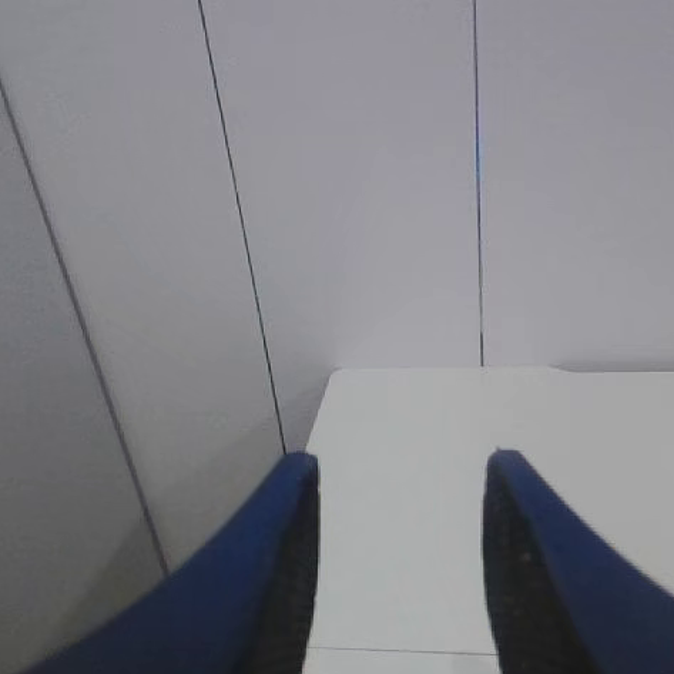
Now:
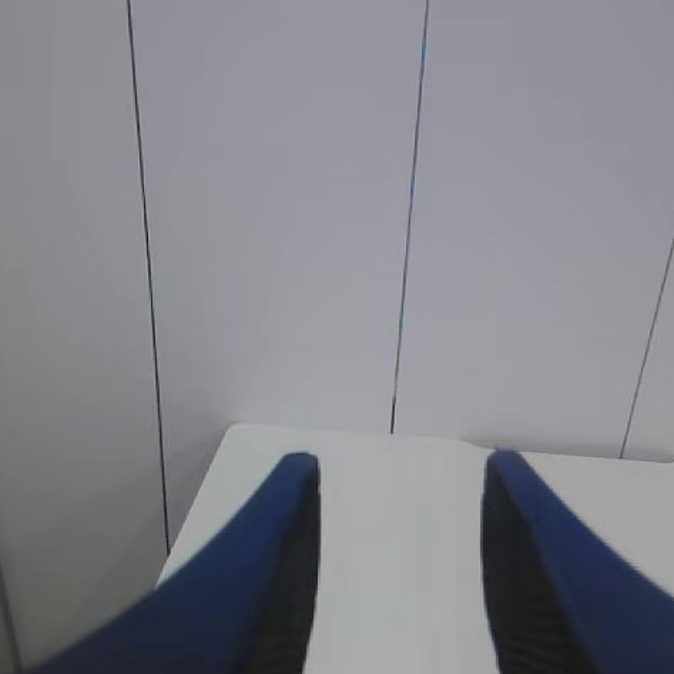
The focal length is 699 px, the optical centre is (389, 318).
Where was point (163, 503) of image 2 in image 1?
[282, 448]
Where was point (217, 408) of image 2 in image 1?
[319, 357]
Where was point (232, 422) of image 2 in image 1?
[335, 368]
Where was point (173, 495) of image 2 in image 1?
[289, 435]
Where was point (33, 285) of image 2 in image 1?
[148, 262]
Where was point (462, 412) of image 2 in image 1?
[548, 339]
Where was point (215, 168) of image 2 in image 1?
[292, 135]
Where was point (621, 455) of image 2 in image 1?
out of view
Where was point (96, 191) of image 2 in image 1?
[190, 171]
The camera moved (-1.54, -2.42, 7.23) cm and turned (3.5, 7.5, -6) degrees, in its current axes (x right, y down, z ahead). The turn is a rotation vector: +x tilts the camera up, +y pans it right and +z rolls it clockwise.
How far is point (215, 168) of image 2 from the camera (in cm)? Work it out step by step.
Same point in image 1: (292, 135)
Lens distortion: small
Corrected for the turn = (292, 135) rotated by (-3.5, -7.5, 6) degrees = (217, 162)
Parallax in y = 162 - 168 = -6 px, too small to triangulate
Depth ≈ 104.1 cm
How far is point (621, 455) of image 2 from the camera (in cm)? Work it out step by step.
Same point in image 1: out of view, so can't triangulate
Depth ≈ 123.7 cm
